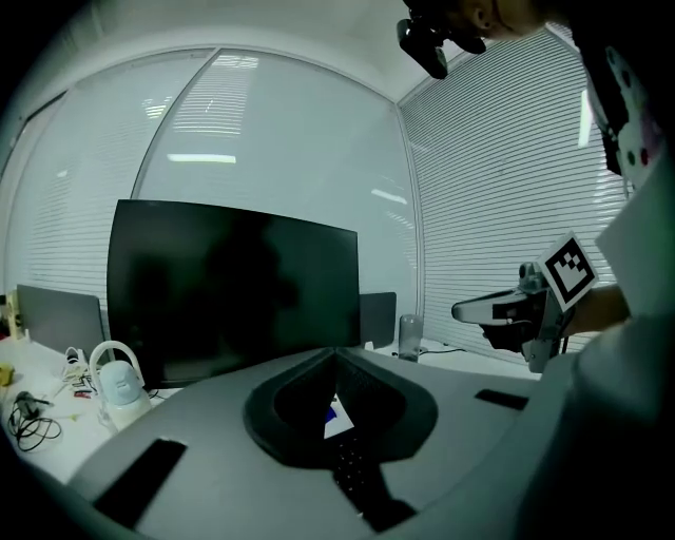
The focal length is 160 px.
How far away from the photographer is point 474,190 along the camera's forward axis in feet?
1.815

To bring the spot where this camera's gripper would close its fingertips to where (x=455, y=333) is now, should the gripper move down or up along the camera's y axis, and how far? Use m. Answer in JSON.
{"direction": "down", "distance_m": 0.253}

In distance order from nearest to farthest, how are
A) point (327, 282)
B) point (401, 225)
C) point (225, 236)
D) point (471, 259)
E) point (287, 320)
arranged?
point (225, 236) → point (287, 320) → point (327, 282) → point (471, 259) → point (401, 225)

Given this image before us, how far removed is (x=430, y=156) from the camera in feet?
2.407

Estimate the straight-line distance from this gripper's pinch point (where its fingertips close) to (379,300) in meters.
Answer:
0.546

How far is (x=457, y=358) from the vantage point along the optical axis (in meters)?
0.509

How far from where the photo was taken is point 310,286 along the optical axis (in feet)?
1.292

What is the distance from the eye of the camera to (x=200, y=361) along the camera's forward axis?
0.228 metres

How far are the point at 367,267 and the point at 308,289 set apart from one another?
35.7cm

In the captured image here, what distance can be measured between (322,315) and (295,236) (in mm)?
214

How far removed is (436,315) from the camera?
0.736m

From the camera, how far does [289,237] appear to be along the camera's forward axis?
0.367 meters

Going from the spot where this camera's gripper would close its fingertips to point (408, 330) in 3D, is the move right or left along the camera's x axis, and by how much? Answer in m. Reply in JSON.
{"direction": "right", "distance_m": 0.214}

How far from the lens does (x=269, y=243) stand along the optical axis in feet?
1.105

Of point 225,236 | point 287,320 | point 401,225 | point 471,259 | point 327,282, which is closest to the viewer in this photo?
point 225,236

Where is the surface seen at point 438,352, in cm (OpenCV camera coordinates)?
(43.8, 35.7, 57.0)

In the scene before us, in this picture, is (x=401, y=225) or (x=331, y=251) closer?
(x=331, y=251)

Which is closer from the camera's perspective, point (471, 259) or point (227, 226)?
point (227, 226)

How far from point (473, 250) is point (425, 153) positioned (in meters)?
0.649

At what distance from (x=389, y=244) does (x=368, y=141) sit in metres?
0.571

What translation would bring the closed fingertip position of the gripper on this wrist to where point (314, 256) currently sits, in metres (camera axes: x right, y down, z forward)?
(-0.063, -0.088, 0.296)

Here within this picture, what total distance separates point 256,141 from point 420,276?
0.989 metres

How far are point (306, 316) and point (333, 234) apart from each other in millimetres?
239

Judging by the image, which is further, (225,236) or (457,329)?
(457,329)

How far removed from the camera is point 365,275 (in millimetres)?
671

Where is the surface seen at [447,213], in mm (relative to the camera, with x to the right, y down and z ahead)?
(569, -289, 690)

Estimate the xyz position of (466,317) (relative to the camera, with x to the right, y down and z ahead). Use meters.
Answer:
(0.171, 0.063, 0.169)
